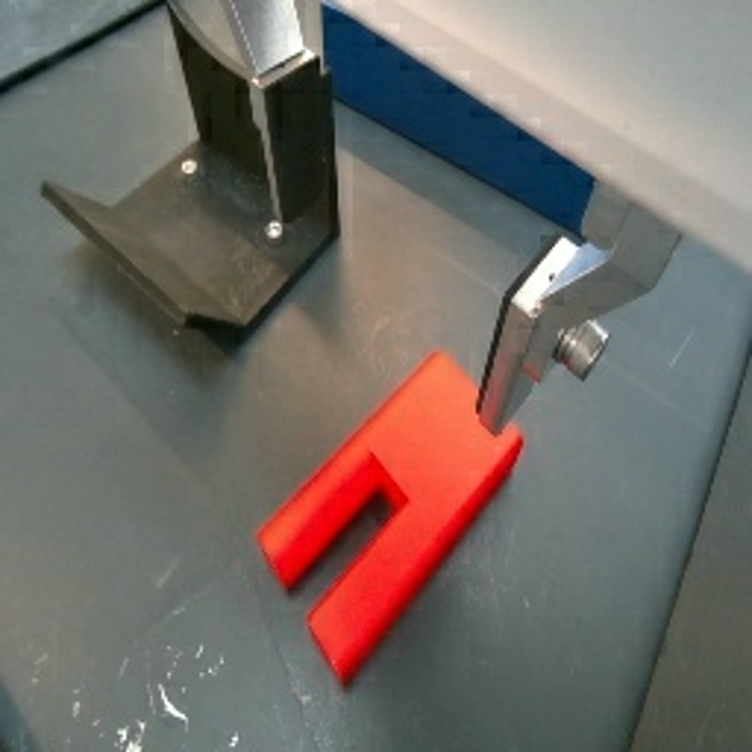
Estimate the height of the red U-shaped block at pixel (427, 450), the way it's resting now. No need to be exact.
0.02m
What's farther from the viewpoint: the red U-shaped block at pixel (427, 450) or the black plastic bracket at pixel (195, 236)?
The black plastic bracket
